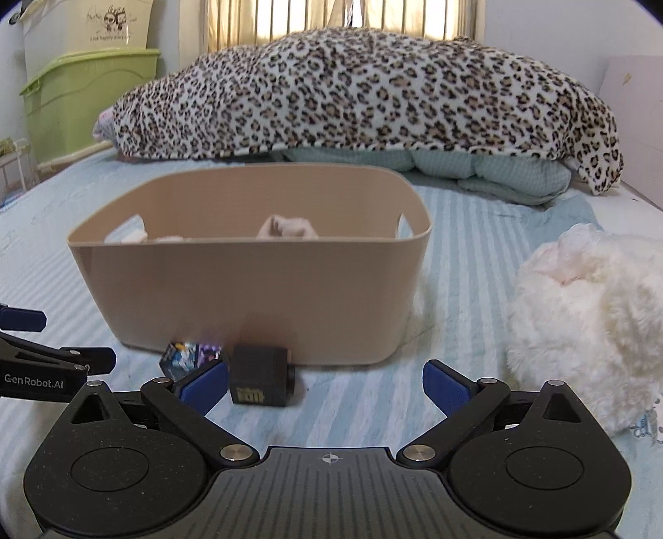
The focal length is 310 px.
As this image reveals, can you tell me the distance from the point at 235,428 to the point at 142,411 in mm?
134

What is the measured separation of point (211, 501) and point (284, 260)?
0.470 feet

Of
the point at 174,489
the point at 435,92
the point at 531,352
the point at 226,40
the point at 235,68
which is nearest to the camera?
the point at 174,489

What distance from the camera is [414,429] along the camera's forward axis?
19.7 cm

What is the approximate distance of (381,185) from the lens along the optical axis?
325 mm

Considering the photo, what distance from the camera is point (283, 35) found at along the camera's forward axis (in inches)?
58.84

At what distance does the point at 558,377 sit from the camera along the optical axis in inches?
6.34

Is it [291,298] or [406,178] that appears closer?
[291,298]

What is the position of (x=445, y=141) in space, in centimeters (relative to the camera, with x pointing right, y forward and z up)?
(23.5, 54.9, 30.6)

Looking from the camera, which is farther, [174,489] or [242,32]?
[242,32]

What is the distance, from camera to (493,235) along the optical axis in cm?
44.7

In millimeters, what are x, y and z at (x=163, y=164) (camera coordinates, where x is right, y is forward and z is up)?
(-475, 738, 361)

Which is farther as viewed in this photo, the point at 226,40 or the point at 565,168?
the point at 226,40

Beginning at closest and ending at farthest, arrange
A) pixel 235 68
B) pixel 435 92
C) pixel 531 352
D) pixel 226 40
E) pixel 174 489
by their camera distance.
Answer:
pixel 174 489
pixel 531 352
pixel 435 92
pixel 235 68
pixel 226 40

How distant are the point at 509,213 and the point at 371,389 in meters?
0.490

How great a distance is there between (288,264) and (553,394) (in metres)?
0.146

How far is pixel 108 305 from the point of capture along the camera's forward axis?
212 millimetres

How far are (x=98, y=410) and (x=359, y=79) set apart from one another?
66.9 centimetres

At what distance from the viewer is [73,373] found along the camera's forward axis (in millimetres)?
123

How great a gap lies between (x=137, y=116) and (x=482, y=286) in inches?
39.67

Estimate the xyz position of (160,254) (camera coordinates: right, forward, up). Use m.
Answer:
(-0.106, 0.172, 0.023)

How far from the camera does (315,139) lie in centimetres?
62.6

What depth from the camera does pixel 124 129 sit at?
2.370ft
